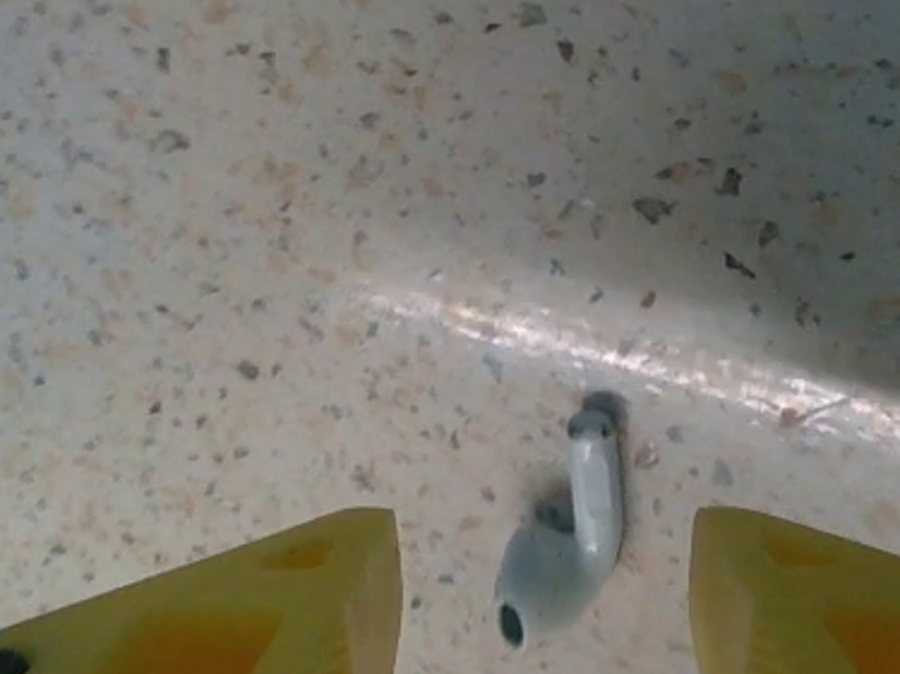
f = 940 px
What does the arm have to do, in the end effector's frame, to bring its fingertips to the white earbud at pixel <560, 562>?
Right: 0.1 in, down: 1.0 in and forward: 0.9 in

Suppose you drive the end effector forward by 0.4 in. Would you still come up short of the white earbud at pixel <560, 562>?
Yes

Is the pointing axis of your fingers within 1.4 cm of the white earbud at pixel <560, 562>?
No

